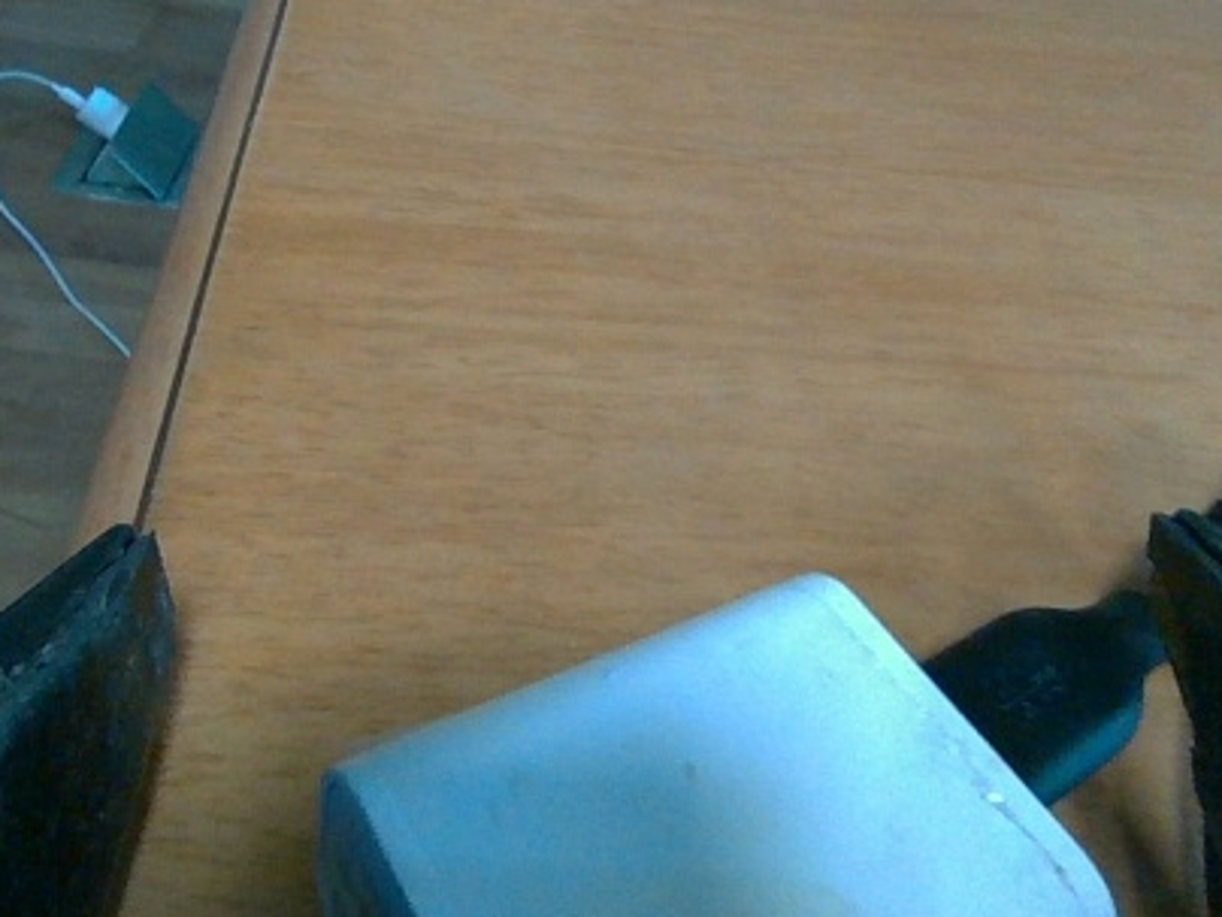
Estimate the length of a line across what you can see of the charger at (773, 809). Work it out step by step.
Real span ≈ 5.7 cm
Opposite edges: (322, 809), (1045, 809)
Span in the image = 1045 - 322 = 723 px
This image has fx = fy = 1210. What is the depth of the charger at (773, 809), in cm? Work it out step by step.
Distance from the camera = focal length · real span / span in the image = 1210 · 5.7 / 723 = 9.5 cm
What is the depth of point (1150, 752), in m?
0.125
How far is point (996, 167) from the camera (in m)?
0.221
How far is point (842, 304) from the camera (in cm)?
18.0
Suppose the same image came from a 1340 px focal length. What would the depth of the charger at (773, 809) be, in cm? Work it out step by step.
Distance from the camera = focal length · real span / span in the image = 1340 · 5.7 / 723 = 10.6 cm
